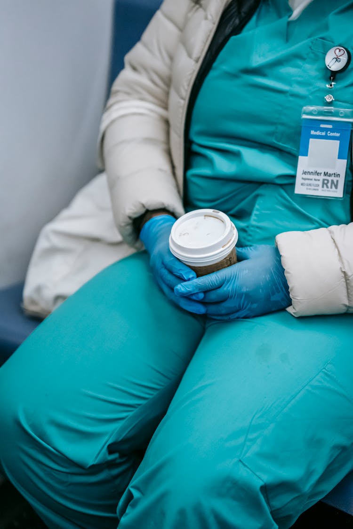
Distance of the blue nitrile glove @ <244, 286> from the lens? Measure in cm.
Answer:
roughly 102.7 cm
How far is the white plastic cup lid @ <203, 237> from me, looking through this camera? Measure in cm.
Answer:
roughly 100.6 cm
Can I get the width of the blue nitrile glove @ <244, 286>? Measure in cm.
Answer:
roughly 9.5 cm
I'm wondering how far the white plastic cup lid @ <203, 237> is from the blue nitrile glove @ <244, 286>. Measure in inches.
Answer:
roughly 3.5 in
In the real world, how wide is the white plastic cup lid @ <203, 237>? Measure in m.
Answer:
roughly 0.092 m
